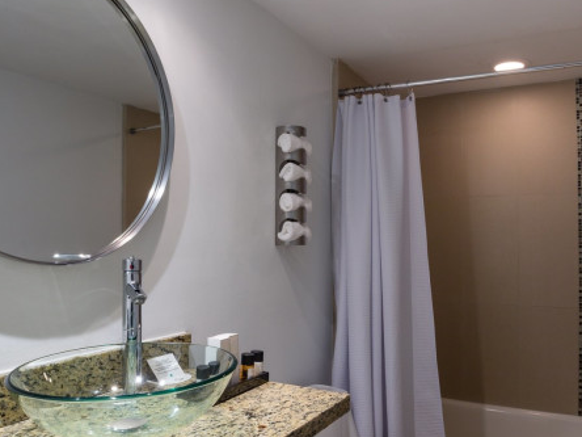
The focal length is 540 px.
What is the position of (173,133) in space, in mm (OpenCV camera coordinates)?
(-353, -257, 1665)

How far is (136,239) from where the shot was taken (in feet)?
5.15

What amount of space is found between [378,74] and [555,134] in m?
1.12

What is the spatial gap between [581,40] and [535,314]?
61.6 inches

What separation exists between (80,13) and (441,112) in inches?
101

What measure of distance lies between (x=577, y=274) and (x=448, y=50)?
1.52 m

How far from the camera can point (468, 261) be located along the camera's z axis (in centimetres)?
338

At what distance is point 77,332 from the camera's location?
1399mm

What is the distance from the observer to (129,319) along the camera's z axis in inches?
52.2

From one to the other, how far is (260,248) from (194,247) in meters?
0.41

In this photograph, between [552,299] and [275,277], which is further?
[552,299]

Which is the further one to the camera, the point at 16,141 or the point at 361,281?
the point at 361,281

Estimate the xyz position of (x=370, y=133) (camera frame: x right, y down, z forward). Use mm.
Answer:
(380, -403, 2573)

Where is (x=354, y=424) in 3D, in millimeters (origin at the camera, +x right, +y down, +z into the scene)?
(290, 933, 2406)

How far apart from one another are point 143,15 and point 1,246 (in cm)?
79

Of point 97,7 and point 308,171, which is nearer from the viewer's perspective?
point 97,7

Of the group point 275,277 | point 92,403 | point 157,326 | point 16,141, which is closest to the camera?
point 92,403

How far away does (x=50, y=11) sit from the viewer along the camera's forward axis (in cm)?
139

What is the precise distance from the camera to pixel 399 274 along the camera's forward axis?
2.52m

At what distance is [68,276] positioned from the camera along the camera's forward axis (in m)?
1.39

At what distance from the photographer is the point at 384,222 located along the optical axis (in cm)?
250

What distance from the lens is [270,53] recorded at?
7.47ft

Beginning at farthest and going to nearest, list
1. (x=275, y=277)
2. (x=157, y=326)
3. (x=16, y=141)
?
1. (x=275, y=277)
2. (x=157, y=326)
3. (x=16, y=141)
